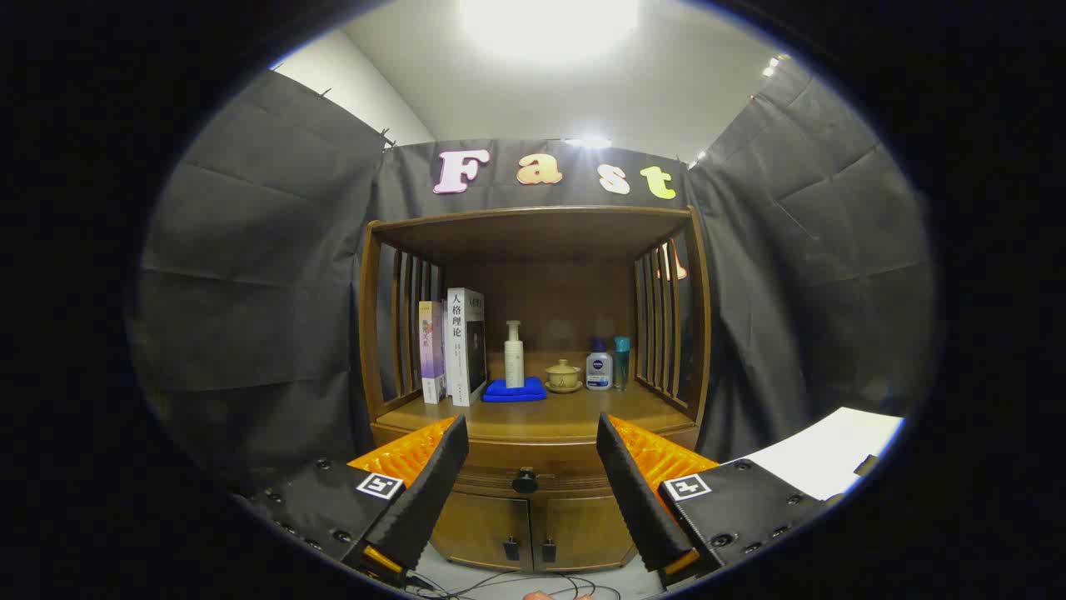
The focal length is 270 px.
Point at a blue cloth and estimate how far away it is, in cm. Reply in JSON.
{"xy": [530, 392], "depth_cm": 54.6}
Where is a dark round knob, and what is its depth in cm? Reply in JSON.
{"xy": [523, 484], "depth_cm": 30.2}
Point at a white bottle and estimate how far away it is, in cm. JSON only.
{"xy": [512, 347], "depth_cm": 60.9}
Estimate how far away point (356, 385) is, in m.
0.803
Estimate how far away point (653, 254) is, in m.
0.561
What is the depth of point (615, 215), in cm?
39.5
